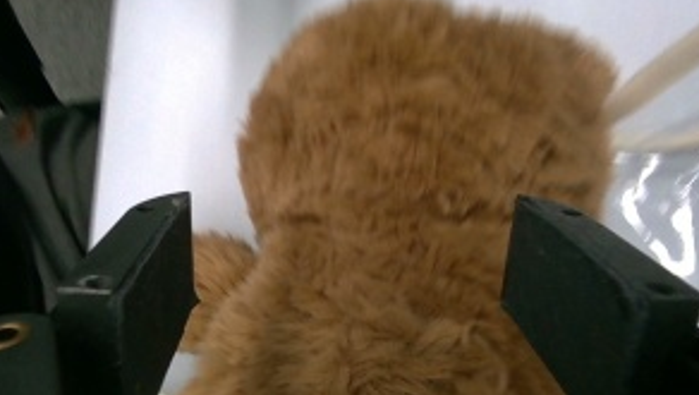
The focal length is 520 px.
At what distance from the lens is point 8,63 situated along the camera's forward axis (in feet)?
1.463

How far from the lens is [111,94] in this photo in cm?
28.3

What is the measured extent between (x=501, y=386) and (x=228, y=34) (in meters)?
0.243

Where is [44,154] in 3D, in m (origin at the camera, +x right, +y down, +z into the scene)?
(-0.239, -0.034, 0.385)

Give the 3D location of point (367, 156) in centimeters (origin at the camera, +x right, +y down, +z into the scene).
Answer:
(0.5, -1.2, 15.3)

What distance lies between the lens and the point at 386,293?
138 mm

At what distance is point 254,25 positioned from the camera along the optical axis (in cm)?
29.8

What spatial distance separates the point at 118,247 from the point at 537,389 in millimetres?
93

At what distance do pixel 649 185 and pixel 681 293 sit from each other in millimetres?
232

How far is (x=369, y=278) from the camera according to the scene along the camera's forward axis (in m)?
0.141

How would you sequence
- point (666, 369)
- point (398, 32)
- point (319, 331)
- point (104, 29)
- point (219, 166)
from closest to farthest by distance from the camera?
point (666, 369) < point (319, 331) < point (398, 32) < point (219, 166) < point (104, 29)

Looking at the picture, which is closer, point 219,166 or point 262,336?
point 262,336

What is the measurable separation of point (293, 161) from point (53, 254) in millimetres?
270

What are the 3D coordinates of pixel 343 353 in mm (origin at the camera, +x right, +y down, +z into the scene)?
(-2, 38, 129)

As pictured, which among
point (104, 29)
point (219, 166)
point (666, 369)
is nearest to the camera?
point (666, 369)

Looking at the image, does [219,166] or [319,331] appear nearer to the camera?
[319,331]

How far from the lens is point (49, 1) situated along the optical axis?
1.081 m

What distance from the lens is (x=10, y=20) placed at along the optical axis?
0.414 meters

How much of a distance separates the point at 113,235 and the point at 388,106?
95 millimetres

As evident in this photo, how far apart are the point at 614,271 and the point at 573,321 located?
0.012 metres

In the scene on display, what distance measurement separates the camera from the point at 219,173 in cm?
27.2

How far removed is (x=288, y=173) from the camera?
0.538ft

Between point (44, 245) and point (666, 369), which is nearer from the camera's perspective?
point (666, 369)
